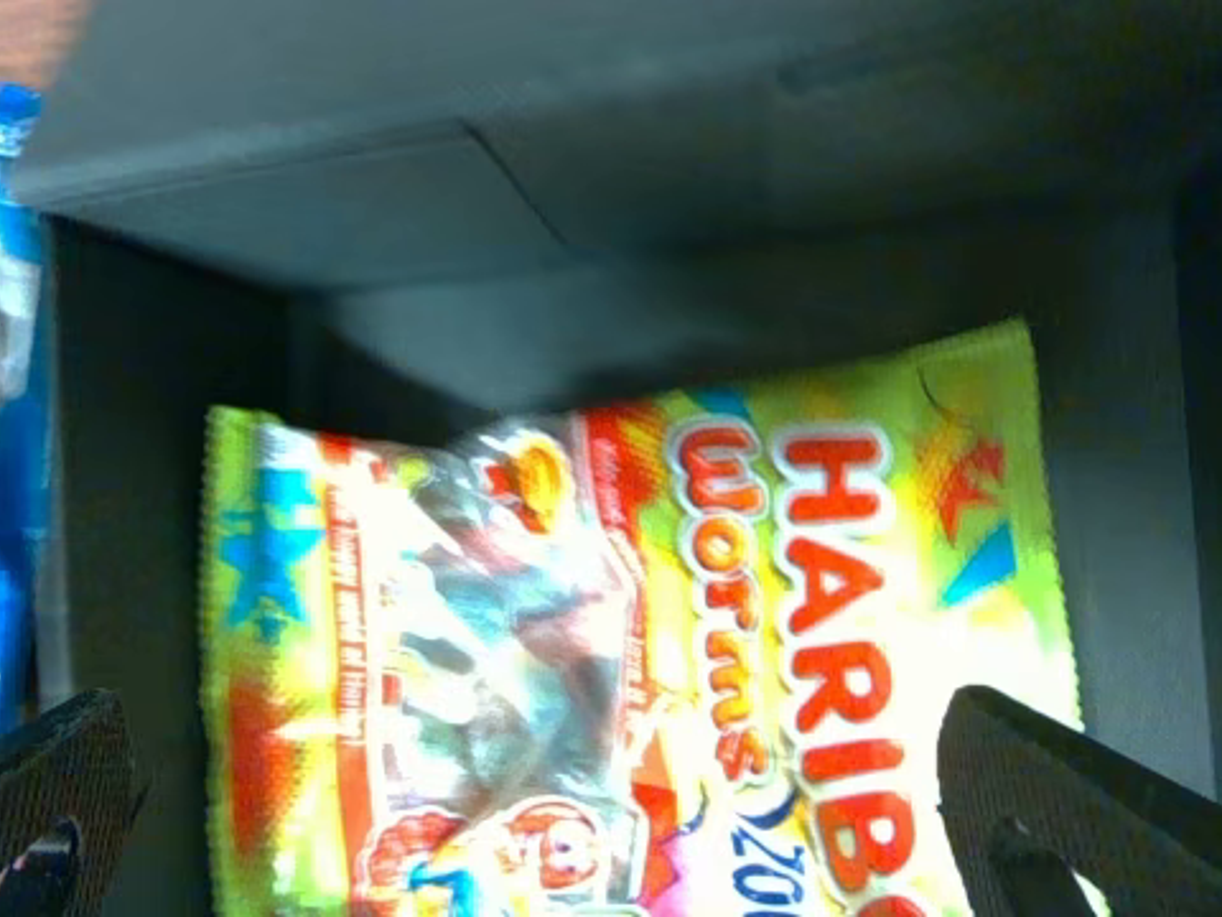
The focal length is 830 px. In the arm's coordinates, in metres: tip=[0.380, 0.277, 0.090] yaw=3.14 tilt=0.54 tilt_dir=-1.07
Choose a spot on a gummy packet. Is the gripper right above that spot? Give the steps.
Gummy packet: pixel (594, 640)
Spot straight below the gripper: (621, 646)
Error right in the picture ≈ -0.006 m
Error up in the picture ≈ 0.000 m
Picture right, in the arm's axes = (cos(yaw), sin(yaw)) = (cos(3.14), sin(3.14)) = (-1.000, 0.002)
Picture up, in the arm's axes = (-sin(yaw), cos(yaw)) = (-0.002, -1.000)
Move = error right × picture right + error up × picture up = -0.006 × (-1.000, 0.002) + 0.000 × (-0.002, -1.000) = (0.006, 0.000) m
Goal = tip + move = (0.380, 0.277) + (0.006, 0.000) = (0.386, 0.277) m
Length of the move = √(0.006² + 0.000²) = 0.006 m
Lined up (within 0.02 m)? 0.006 < 0.02, so yes
